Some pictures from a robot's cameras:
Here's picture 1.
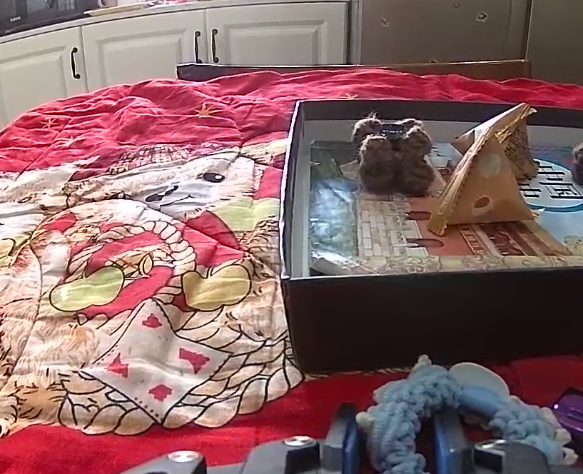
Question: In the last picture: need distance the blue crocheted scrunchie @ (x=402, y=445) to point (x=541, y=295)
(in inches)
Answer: About 3.2 inches.

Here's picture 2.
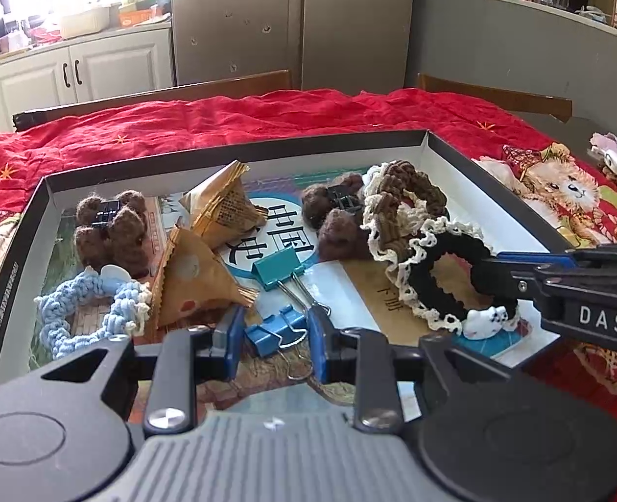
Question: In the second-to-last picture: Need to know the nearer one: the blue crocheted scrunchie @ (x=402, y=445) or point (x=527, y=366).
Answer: Going with the blue crocheted scrunchie @ (x=402, y=445).

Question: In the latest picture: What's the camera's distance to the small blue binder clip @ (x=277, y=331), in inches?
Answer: Estimated at 6.6 inches.

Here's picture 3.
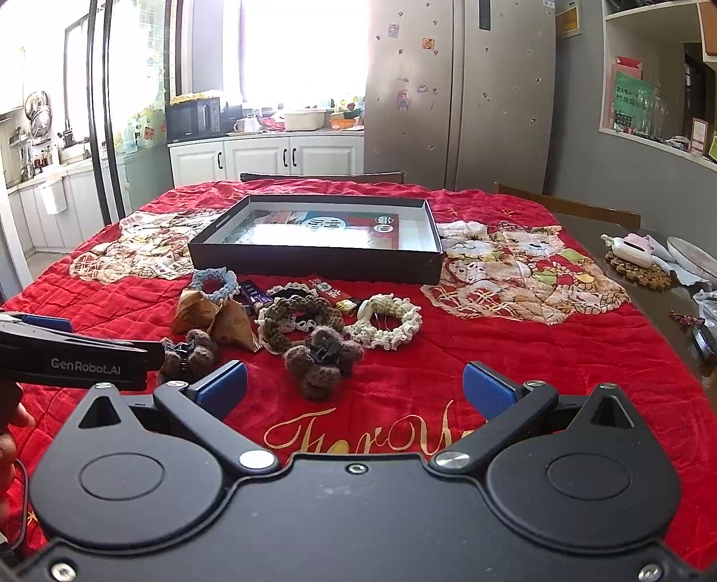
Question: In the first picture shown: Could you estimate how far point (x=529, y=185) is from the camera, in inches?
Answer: About 12.1 inches.

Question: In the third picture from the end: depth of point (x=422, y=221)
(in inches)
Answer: About 10.7 inches.

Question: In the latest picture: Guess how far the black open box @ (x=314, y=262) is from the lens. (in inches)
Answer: Somewhere near 15.2 inches.

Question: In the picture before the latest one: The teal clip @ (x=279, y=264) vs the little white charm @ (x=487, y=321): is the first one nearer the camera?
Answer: no

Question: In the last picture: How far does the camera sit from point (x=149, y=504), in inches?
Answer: Around 1.4 inches.

